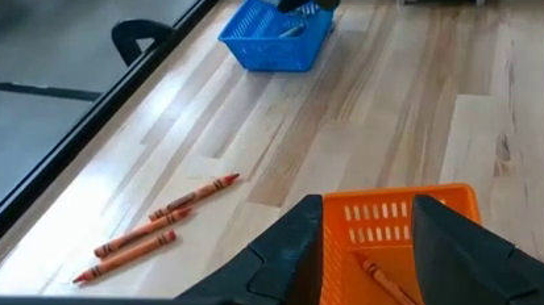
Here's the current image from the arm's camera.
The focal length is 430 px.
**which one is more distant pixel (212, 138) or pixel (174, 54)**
pixel (174, 54)

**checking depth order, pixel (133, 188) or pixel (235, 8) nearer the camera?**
pixel (133, 188)

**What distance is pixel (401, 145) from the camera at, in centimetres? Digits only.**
40.1

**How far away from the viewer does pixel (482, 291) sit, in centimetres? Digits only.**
6.3

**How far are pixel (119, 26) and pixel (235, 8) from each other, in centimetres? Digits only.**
17.2

